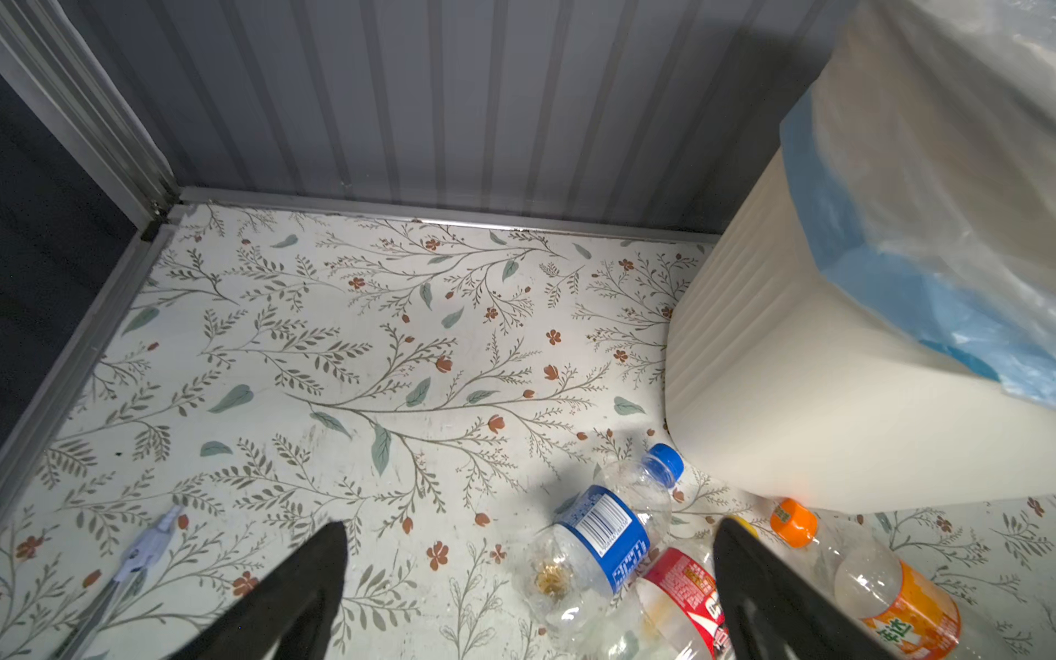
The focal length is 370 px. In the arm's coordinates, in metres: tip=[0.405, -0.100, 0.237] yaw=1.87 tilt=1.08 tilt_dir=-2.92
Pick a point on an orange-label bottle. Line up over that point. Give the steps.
Orange-label bottle: at (918, 624)
Where the gripper would land: (480, 584)
Gap right in the picture ~ 0.302 m
Gap up in the picture ~ -0.024 m
Picture right, in the arm's axes = (cos(yaw), sin(yaw)) = (cos(1.87), sin(1.87)) = (-0.295, 0.956)
Picture up, in the arm's axes = (-sin(yaw), cos(yaw)) = (-0.956, -0.295)
Move = gap right * picture right + gap up * picture up = 0.302 * (-0.295, 0.956) + (-0.024) * (-0.956, -0.295) = (-0.066, 0.296) m
Goal = tip + move = (0.405, -0.100) + (-0.066, 0.296) = (0.339, 0.196) m
Distance to move = sqrt((-0.066)**2 + 0.296**2) = 0.303 m
Lined up before the move (within 0.02 m)? 0.303 >= 0.02, so no
